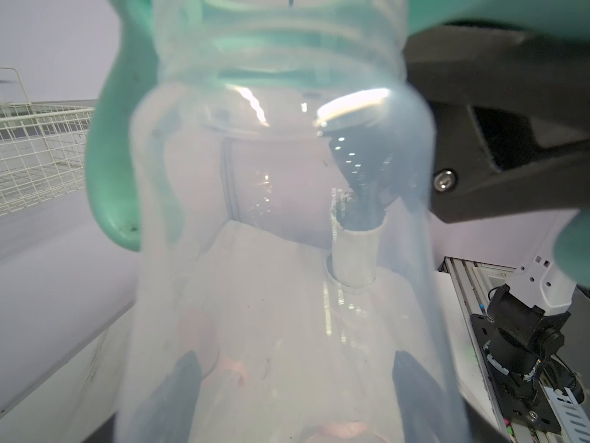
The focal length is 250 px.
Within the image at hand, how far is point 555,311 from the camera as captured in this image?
340mm

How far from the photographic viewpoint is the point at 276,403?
0.067 meters

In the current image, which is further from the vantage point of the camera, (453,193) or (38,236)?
(38,236)

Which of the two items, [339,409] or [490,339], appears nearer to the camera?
[339,409]

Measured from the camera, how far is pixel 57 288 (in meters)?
0.459

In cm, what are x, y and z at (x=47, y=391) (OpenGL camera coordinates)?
(-40.2, -26.0, -41.5)

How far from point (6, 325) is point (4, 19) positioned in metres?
0.418

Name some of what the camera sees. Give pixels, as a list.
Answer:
- bottle [277,230]

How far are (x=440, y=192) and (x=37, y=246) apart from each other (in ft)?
1.929

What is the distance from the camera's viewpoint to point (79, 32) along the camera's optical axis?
419 mm

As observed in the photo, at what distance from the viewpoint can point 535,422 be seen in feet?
1.203

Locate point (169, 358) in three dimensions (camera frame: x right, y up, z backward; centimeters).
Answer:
(-3.6, -3.6, -7.2)

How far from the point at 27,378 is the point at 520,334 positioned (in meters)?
0.804

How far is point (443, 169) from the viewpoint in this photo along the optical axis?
0.086 metres

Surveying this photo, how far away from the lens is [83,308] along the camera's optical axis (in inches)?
19.93

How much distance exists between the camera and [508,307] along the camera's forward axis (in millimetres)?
382

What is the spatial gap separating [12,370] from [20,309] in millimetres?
94

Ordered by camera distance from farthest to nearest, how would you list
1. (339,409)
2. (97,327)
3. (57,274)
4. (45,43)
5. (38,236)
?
(97,327)
(57,274)
(38,236)
(45,43)
(339,409)
